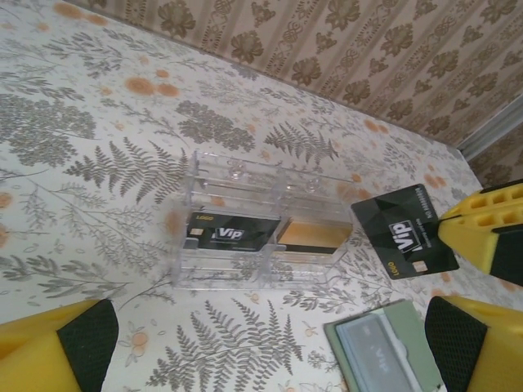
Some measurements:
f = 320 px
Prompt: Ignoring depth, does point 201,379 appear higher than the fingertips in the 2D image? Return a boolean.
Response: false

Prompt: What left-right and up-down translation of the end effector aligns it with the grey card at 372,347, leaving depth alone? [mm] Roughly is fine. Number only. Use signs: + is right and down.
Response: +124, +248

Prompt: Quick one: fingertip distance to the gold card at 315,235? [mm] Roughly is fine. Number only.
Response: 275

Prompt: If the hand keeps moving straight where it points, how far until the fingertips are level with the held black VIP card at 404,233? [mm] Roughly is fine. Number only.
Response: 130

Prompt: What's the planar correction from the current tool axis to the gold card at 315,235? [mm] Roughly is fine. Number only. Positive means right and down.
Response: +55, +126

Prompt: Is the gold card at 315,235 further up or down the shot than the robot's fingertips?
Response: up

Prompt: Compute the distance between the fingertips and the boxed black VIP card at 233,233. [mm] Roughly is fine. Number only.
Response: 234

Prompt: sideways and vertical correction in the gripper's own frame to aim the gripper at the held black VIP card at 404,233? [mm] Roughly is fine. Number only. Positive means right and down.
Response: +102, +55

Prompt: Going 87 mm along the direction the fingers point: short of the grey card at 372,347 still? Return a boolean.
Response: true

